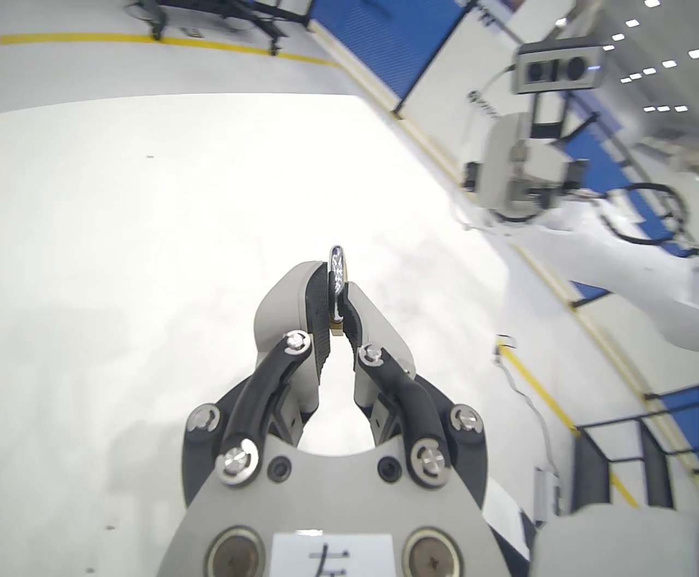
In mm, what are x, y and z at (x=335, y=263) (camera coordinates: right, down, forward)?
(-3, -13, 131)

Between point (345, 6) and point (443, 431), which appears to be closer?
point (443, 431)

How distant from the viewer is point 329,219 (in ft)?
1.169

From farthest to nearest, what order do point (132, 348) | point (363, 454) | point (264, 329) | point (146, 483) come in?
point (132, 348) → point (146, 483) → point (264, 329) → point (363, 454)

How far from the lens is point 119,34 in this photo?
3.997 ft

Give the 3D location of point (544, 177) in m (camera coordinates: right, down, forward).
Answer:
(0.131, -0.071, 0.161)

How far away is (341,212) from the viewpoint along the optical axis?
1.234ft

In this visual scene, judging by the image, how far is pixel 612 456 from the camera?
68.78 inches

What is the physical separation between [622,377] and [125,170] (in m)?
4.393

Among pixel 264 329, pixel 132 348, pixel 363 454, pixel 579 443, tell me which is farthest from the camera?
pixel 579 443

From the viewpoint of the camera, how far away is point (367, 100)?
8.374 ft

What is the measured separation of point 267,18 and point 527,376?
3576 mm

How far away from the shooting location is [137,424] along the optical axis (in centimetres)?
16.5

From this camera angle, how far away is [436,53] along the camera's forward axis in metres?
2.259

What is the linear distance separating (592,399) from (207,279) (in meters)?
3.201

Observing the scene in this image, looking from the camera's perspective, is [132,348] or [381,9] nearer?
[132,348]

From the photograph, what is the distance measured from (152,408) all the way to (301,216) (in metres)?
0.248

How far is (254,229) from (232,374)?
0.504ft

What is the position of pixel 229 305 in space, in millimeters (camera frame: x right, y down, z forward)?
(-100, 15, 233)

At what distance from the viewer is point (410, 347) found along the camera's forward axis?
0.331 m

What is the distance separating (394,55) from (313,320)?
3.316 metres

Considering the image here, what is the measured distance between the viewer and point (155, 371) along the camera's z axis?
0.600 ft

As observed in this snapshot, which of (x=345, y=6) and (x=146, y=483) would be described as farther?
(x=345, y=6)
